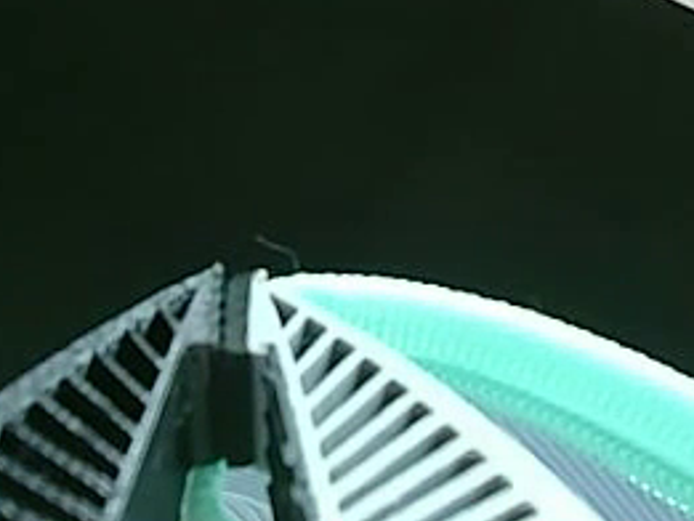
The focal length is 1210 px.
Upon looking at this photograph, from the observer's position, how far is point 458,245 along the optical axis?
1.311 feet

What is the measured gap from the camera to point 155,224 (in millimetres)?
386

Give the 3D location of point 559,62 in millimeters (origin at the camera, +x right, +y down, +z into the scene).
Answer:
(78, -72, 439)

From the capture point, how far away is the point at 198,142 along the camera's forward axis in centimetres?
40.3

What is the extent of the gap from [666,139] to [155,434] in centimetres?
35.0

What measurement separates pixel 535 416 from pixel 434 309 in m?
0.020

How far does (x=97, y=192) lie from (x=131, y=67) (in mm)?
52

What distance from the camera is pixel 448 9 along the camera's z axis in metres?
0.444

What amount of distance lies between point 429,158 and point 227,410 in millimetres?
297

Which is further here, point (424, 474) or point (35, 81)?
point (35, 81)

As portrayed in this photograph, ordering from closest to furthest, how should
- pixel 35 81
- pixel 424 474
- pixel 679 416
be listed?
1. pixel 424 474
2. pixel 679 416
3. pixel 35 81

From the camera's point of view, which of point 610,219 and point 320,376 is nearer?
point 320,376

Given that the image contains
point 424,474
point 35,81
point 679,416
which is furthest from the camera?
point 35,81

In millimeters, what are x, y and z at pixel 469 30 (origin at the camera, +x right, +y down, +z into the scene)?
(45, -85, 441)

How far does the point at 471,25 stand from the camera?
442 millimetres

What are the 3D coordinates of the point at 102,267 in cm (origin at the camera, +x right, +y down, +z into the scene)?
(-7.6, 0.2, 37.5)

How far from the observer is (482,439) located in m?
0.105

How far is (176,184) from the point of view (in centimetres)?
39.5

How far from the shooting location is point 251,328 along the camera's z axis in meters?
0.128

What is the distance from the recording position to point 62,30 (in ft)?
1.369

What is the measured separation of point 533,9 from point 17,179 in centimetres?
19.9

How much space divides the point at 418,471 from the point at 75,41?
0.342 m
